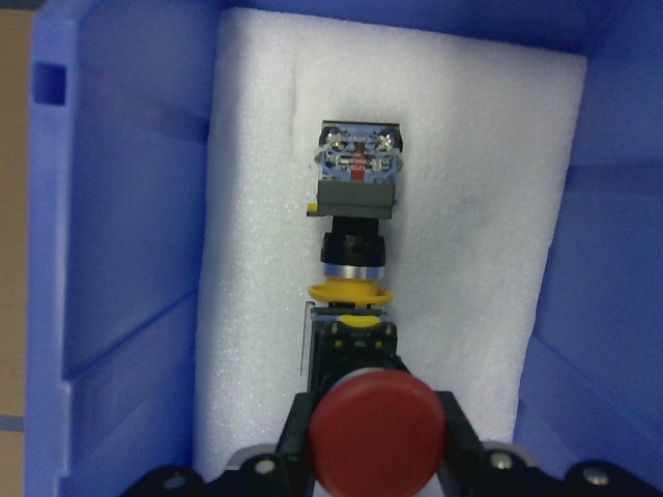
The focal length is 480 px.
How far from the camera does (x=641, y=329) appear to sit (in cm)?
16.1

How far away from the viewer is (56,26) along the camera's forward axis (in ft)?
0.39

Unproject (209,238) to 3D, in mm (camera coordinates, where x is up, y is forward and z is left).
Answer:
(6, 235, 61)

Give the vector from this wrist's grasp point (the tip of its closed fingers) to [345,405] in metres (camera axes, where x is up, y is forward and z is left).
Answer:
(0.017, -0.035, 0.010)

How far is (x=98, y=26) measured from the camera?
0.430 ft

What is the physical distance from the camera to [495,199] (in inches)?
9.06

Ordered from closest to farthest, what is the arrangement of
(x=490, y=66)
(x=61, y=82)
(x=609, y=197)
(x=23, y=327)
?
(x=61, y=82)
(x=609, y=197)
(x=490, y=66)
(x=23, y=327)

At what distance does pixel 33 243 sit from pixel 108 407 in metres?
0.07

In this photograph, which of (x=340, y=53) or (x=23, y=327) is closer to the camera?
(x=340, y=53)

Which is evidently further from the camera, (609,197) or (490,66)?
(490,66)

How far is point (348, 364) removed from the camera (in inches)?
6.19

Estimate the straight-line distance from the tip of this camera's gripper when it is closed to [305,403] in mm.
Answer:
27

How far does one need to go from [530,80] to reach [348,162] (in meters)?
0.10

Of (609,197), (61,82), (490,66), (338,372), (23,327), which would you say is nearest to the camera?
(61,82)

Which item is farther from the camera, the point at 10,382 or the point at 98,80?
the point at 10,382

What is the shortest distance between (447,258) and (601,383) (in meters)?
0.09

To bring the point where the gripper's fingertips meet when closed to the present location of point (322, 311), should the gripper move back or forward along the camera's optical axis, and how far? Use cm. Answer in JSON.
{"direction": "forward", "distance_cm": 2.6}

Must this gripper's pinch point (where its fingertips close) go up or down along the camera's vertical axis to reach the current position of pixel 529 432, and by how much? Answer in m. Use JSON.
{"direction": "down", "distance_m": 0.030}

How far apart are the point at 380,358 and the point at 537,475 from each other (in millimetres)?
62

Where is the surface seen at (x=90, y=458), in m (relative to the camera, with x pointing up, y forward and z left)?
(-0.069, 0.158, 0.080)

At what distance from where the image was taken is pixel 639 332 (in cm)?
16.1

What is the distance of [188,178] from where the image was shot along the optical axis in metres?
0.21

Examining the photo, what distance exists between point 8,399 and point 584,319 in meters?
0.31

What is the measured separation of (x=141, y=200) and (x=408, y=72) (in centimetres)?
13.3

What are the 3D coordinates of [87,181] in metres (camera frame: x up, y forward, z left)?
(0.020, 0.137, 0.070)

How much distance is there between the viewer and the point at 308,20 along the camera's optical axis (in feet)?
0.73

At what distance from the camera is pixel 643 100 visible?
0.18m
